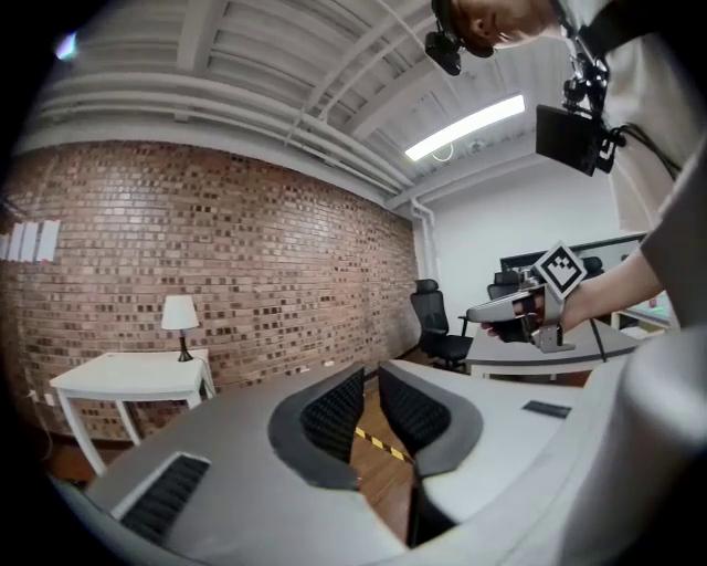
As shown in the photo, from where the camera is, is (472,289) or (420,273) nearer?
(472,289)

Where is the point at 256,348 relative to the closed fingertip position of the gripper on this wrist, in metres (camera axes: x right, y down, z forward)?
(-0.793, 0.456, 0.961)

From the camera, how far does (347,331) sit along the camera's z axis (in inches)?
66.46

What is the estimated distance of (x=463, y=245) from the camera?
2.312m

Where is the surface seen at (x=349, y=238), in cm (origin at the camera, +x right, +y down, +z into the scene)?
(-14.0, -48.5, 185.9)

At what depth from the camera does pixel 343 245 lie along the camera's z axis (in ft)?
5.824

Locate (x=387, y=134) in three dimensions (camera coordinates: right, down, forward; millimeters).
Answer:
(301, -1757, 1603)

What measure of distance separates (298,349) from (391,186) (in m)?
2.326

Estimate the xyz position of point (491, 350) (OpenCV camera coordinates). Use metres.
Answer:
(0.568, 0.310, 0.593)

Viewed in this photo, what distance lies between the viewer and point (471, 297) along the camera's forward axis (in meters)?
2.259

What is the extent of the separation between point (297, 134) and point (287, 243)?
98.2 cm

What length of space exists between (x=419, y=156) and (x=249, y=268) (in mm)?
1809

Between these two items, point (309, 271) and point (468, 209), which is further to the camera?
point (468, 209)

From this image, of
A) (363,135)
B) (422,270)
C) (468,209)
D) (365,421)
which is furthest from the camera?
(422,270)

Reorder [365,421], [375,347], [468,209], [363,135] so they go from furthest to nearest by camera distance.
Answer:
[468,209]
[375,347]
[363,135]
[365,421]

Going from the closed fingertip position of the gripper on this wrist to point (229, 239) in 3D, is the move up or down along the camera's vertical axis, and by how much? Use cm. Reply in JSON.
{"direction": "up", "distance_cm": 35.8}

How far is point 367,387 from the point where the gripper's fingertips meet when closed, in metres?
1.914

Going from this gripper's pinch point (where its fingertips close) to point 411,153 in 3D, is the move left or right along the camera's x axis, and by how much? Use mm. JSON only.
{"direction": "right", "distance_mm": 461}

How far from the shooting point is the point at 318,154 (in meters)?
1.392

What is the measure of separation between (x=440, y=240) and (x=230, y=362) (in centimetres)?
301.7

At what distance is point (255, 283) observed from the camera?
1.134m

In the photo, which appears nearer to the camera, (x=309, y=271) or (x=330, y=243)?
(x=309, y=271)

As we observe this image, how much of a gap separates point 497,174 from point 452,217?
99.2 cm

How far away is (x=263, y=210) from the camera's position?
121.0cm

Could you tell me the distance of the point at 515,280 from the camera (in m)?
1.595

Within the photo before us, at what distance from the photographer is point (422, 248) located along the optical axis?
2.845 m

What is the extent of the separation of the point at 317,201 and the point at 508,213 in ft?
8.342
